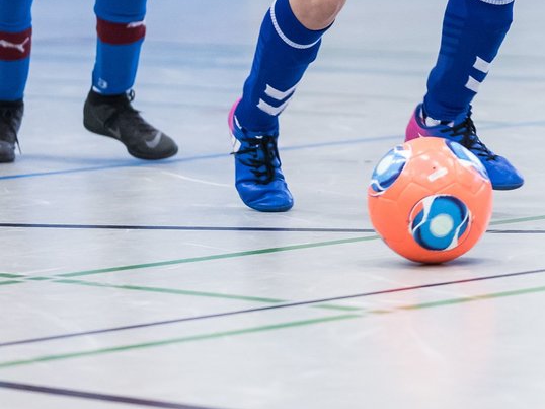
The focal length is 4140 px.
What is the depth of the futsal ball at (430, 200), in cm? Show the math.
Edges: (367, 200), (493, 200)
Physical span ≈ 19.7 cm
Apparent span = 493 - 367 = 126 px
Distance = focal length × physical span / apparent span = 4140 × 19.7 / 126 = 647.3 cm
